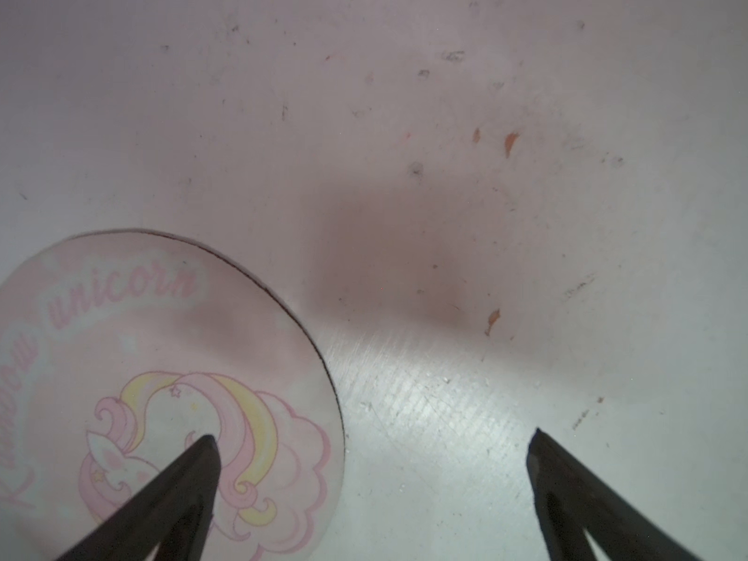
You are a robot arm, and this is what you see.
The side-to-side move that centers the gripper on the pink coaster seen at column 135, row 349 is 0.103 metres to the left.
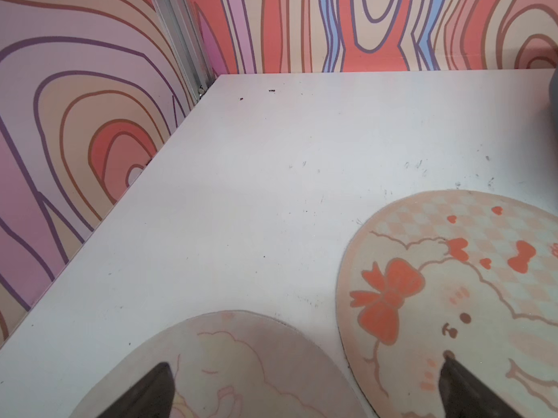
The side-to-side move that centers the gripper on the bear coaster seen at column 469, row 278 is 0.107 metres to the right.
